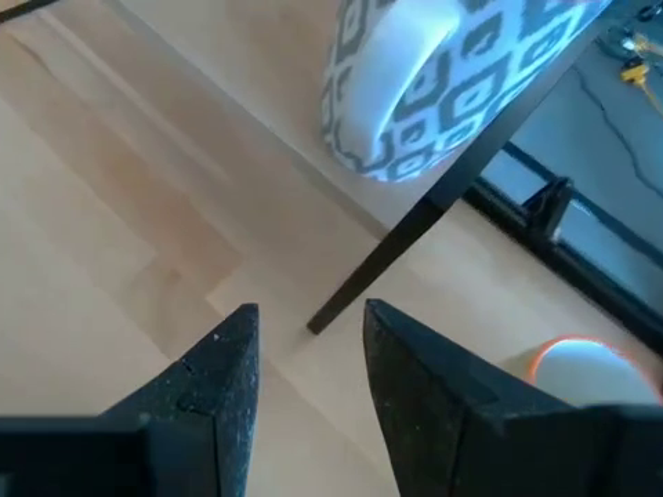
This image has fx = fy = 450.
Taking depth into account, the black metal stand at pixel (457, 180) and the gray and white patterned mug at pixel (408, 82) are 0.062m apart.
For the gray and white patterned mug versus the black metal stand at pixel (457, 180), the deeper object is the black metal stand.
